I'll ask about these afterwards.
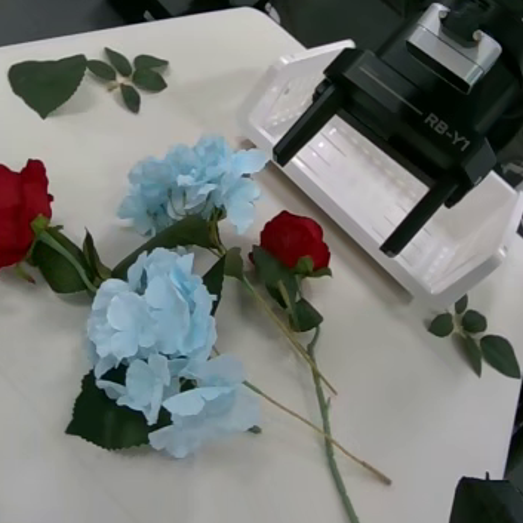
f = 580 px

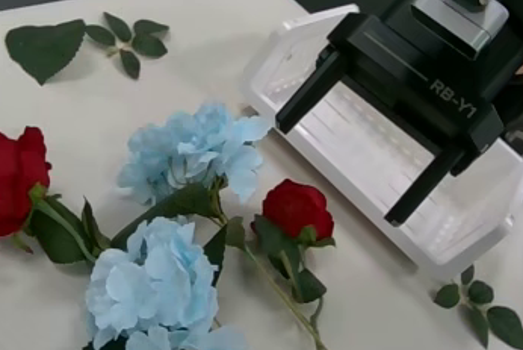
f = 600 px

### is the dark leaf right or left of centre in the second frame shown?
left

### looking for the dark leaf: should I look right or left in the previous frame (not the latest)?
left

